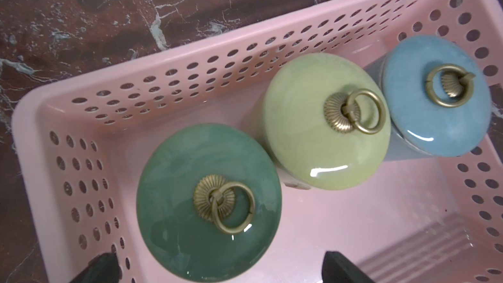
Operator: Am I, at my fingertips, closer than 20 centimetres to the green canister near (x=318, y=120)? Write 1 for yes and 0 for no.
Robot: 1
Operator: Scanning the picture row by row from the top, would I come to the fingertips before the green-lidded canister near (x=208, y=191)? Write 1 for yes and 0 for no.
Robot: 0
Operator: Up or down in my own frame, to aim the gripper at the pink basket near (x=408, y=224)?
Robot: down
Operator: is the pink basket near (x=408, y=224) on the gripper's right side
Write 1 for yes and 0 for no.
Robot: 1
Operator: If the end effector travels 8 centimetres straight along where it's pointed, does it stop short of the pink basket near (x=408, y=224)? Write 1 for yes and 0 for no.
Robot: 1
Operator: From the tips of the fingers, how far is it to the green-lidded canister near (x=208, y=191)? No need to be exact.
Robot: 1 inch
